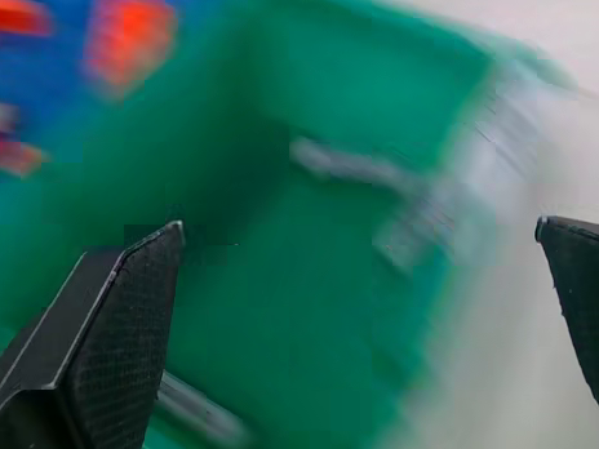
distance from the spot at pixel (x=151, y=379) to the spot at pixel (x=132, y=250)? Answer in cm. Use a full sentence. Going straight from the spot at pixel (x=151, y=379) to the spot at pixel (x=132, y=250) covers 2.1cm.
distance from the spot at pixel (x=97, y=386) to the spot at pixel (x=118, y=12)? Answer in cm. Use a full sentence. Going straight from the spot at pixel (x=97, y=386) to the spot at pixel (x=118, y=12) covers 25.1cm.
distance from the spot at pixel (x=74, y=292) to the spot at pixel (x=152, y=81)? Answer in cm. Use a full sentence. Going straight from the spot at pixel (x=74, y=292) to the spot at pixel (x=152, y=81) covers 11.4cm.
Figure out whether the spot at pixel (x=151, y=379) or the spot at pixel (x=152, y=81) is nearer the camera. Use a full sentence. Measured from the camera, the closer of the spot at pixel (x=152, y=81) and the spot at pixel (x=151, y=379) is the spot at pixel (x=151, y=379).
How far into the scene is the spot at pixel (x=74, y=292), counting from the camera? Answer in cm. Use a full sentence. From the look of it, the spot at pixel (x=74, y=292) is 6.8cm from the camera.
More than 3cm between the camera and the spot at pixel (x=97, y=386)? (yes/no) yes
